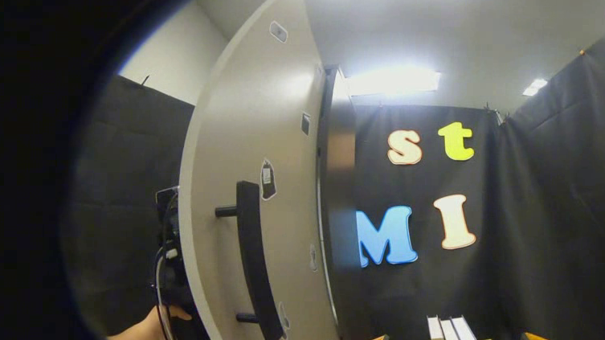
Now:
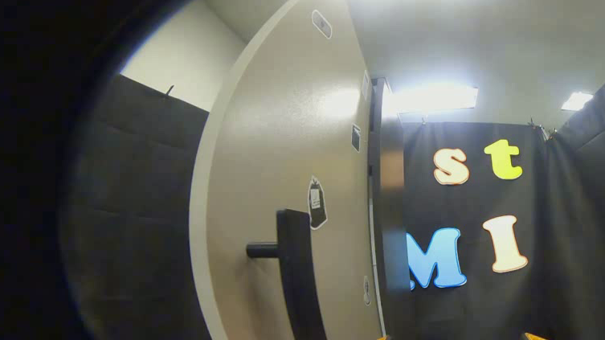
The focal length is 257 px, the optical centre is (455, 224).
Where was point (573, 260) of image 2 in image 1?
[518, 239]
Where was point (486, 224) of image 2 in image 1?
[436, 203]
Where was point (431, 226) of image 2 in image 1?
[382, 204]
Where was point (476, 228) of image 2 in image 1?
[427, 207]
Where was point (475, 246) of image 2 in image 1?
[425, 223]
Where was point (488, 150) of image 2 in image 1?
[441, 132]
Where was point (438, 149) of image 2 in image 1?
[393, 131]
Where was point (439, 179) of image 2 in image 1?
[393, 159]
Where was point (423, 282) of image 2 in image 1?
[376, 259]
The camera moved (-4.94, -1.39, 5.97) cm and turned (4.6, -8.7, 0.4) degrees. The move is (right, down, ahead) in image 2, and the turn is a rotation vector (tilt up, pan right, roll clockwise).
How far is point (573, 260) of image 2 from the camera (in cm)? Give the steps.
Match in image 1: (518, 239)
Lens distortion: too large to triangulate
Depth: about 101.5 cm
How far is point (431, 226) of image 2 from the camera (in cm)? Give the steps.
Match in image 1: (382, 204)
Lens distortion: small
Corrected for the turn = (382, 204) rotated by (-4.6, 8.7, -0.4) degrees = (423, 225)
Parallax in x = 423 - 431 = -8 px, too small to triangulate
Depth: about 117.8 cm
